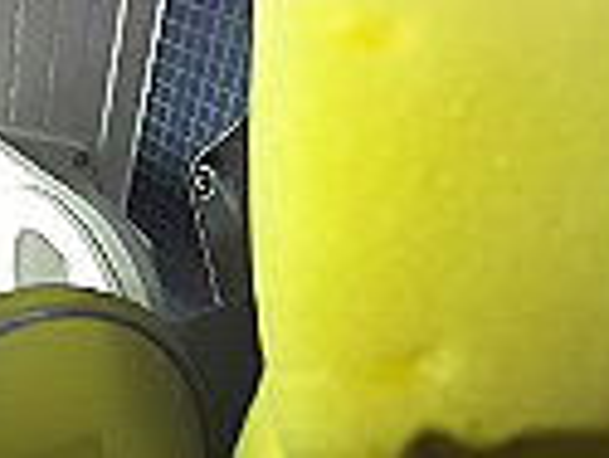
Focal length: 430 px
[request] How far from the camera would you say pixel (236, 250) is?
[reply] ~67.5 cm
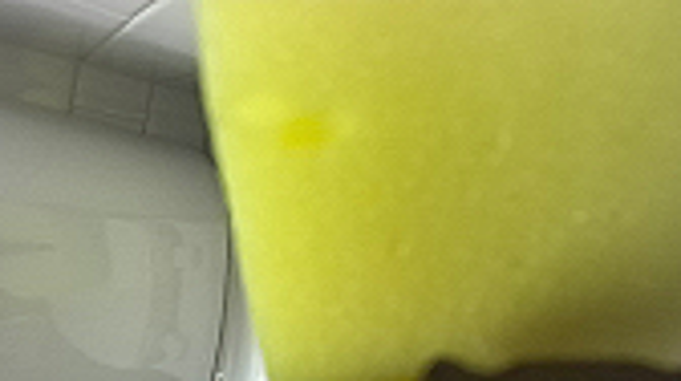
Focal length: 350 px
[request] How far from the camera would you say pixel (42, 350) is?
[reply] ~28.9 cm
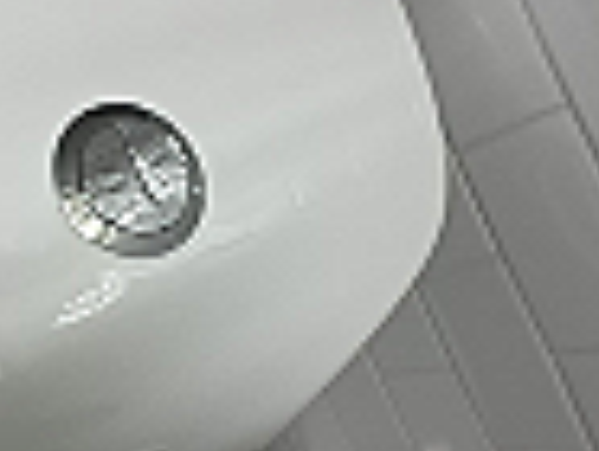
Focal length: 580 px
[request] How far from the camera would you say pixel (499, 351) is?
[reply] ~43.5 cm
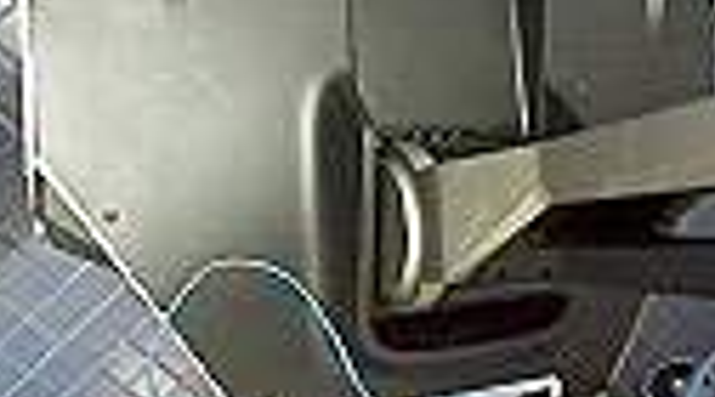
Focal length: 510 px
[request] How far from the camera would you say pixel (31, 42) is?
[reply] ~32.2 cm
